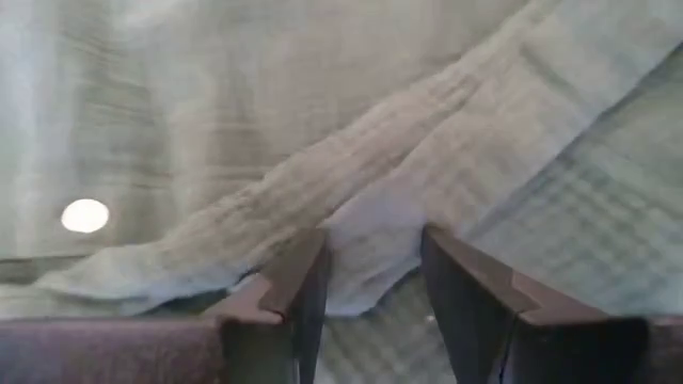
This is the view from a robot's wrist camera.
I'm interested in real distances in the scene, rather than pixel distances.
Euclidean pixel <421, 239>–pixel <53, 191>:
14 centimetres.
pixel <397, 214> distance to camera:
11 centimetres.
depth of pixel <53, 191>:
13 centimetres.
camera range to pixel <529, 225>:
11 centimetres.
